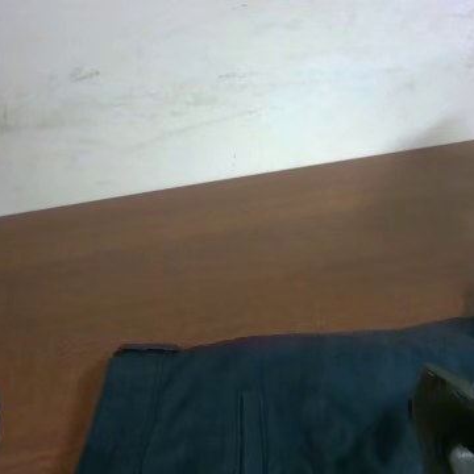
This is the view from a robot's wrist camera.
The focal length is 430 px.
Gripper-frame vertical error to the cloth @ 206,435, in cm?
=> down: 13.4 cm
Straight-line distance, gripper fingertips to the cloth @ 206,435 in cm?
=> 16.5 cm
